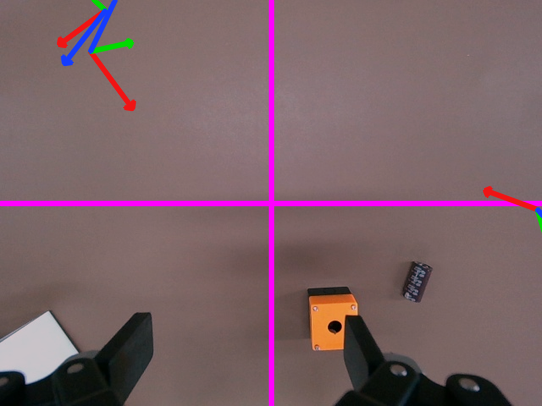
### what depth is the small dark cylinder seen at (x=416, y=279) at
53.9 cm

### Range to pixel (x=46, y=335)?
53.8 cm

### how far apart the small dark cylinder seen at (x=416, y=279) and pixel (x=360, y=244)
10.8 cm

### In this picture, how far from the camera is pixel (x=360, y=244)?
55.0 cm

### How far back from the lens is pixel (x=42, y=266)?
56.2 cm

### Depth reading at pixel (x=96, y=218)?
54.8 cm

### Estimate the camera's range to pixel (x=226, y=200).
54.0 cm

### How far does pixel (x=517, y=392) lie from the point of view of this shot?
59.1 cm

